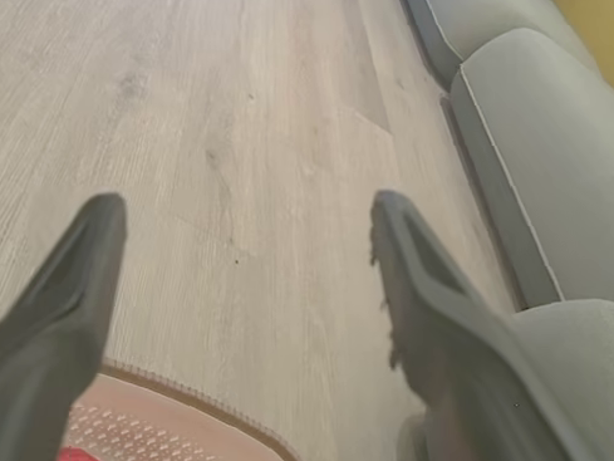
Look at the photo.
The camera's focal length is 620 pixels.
Prompt: Say which is more distant from the camera: the spot at pixel (578,217) or the spot at pixel (364,288).
Response: the spot at pixel (578,217)

Prompt: What's the camera's distance to the spot at pixel (613,94)?
Response: about 1.70m

Prompt: How long would a straight line from the spot at pixel (578,217) to the spot at pixel (576,230) be?
Response: about 0.03m

Prompt: Need depth of the spot at pixel (576,230) from the camera.
Response: about 1.32m

Prompt: Now find how far the spot at pixel (609,408) is from the spot at pixel (307,269).
Response: about 0.45m

Prompt: By what amount is the spot at pixel (362,148) deeper than the spot at pixel (609,408)?
Response: about 0.68m

